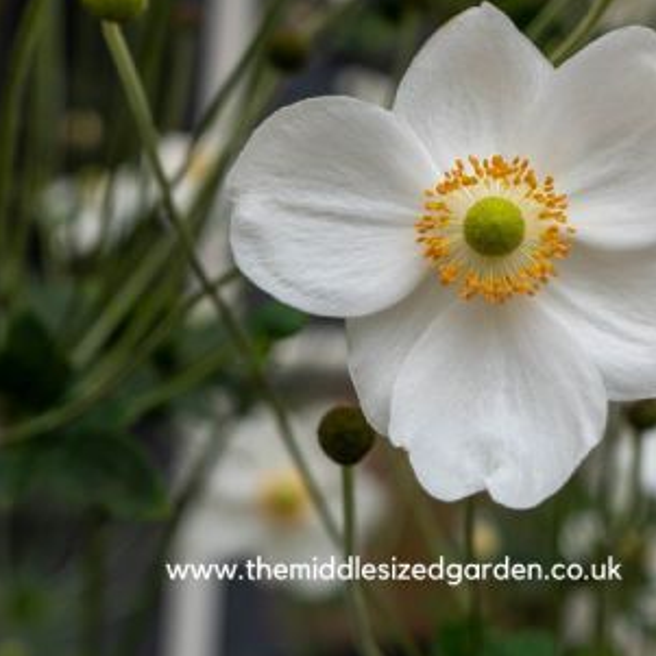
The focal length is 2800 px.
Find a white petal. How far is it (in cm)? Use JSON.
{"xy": [330, 208], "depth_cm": 36.8}
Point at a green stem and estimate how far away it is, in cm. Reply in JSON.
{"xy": [195, 264], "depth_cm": 40.0}
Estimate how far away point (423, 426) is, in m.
0.363
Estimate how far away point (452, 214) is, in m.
0.377
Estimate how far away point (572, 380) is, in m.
0.364
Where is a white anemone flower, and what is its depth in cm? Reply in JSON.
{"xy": [500, 245], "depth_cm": 36.9}
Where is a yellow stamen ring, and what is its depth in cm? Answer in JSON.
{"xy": [493, 229], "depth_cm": 36.4}
